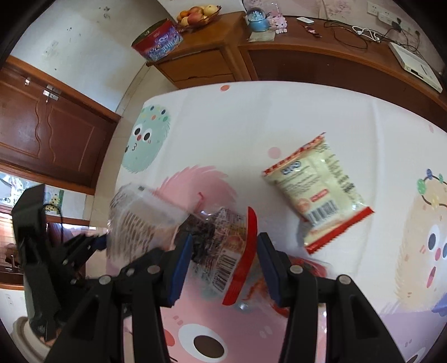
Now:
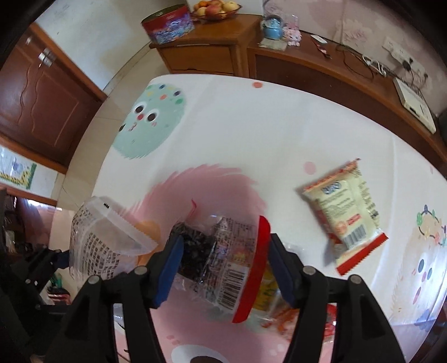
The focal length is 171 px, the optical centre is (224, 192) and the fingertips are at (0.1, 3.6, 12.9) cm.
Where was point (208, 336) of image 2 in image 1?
[207, 315]
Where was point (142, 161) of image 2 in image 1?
[143, 173]
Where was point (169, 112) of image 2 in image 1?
[159, 129]
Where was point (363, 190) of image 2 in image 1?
[332, 164]
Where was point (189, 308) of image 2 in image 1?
[190, 289]
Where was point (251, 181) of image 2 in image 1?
[223, 175]
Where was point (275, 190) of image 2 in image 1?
[242, 179]
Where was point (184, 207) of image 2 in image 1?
[178, 204]
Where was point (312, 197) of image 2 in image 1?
[271, 180]
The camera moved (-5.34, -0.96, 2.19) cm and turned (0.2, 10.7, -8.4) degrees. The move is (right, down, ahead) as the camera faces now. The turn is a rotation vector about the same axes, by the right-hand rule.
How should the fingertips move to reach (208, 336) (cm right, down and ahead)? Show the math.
In image 1: (207, 315)
Lens distortion: too large to triangulate
Depth ≈ 11.9 cm
Right of the camera ≈ -1.5 cm
Down from the camera ≈ 13.6 cm
Offset = (right, down, depth) − fingertips = (-1.5, 13.6, 11.9) − (0.1, 3.6, 12.9) = (-1.6, 10.0, -1.0) cm
Would the fingertips close on that exact spot? no
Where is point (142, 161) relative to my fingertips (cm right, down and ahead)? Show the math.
In image 1: (143, 173)
Lens distortion: small
Without the rotation = (143, 173) rotated by (-0.2, -10.7, 8.4) degrees = (104, 156)
Disparity in x = 104 − 142 = -38 px
Pixels from centre = 104 − 224 = -120 px
Depth = (focal length × move right − pixels from centre × move ahead) / disparity = (171 × (-5.34) − (-120) × 2.19) / (-38) = (-913.14 − (-262.8)) / (-38) = -650.34 / (-38) = 17.1 cm
Right of the camera ≈ -9.0 cm
Down from the camera ≈ -3.4 cm
Offset = (right, down, depth) − fingertips = (-9.0, -3.4, 17.1) − (0.1, 3.6, 12.9) = (-9.1, -7.0, 4.2) cm
Would the fingertips close on that exact spot? no
